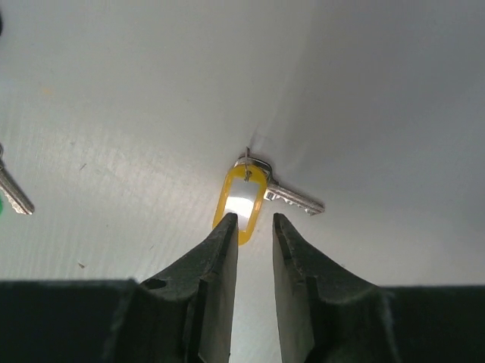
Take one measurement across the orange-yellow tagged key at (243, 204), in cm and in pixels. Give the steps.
Actual size ≈ 2.1 cm
Opposite edges: (220, 197), (259, 209)
Size in pixels = √((259 - 220)² + (209 - 197)²) = 41 px
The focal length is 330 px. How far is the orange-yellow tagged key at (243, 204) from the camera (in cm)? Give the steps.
Depth = focal length · actual size / size in pixels = 330 · 2.1 / 41 = 16.9 cm
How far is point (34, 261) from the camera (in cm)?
19.6
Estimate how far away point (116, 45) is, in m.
0.152
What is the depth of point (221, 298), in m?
0.076
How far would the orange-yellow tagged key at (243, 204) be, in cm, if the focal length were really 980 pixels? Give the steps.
Depth = focal length · actual size / size in pixels = 980 · 2.1 / 41 = 50.2 cm
